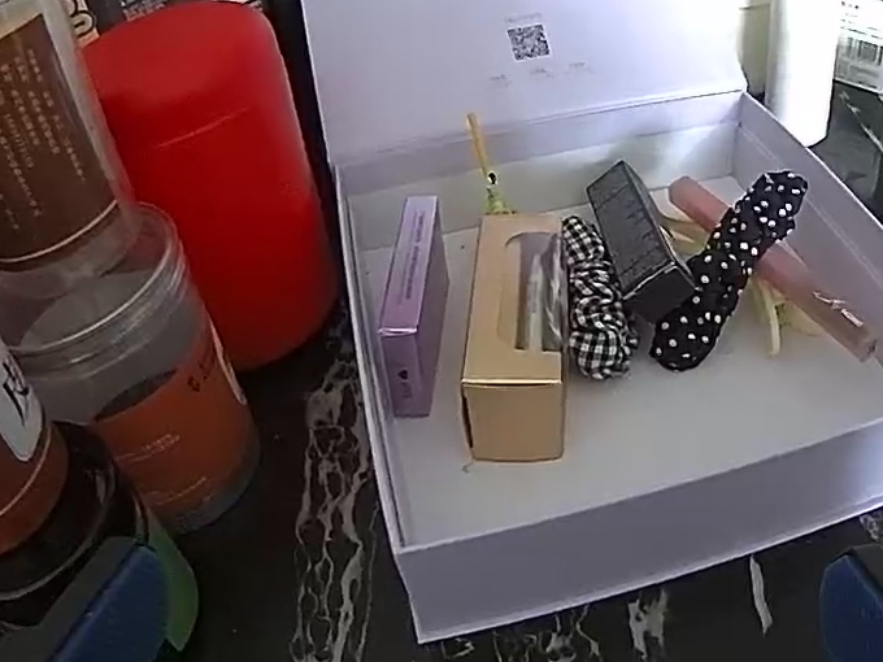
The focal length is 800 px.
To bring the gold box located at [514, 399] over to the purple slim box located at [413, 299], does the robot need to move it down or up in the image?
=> Up.
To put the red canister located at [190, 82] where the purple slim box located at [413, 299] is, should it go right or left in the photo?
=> Right.
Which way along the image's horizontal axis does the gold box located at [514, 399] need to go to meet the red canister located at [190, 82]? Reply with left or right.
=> Left.
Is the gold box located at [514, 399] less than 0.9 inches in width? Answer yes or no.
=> No.
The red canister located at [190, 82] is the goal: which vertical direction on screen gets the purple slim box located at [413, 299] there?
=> Up.
